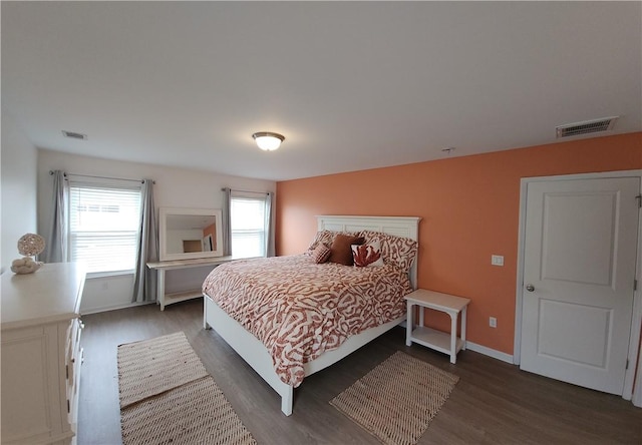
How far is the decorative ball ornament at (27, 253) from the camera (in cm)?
210.4
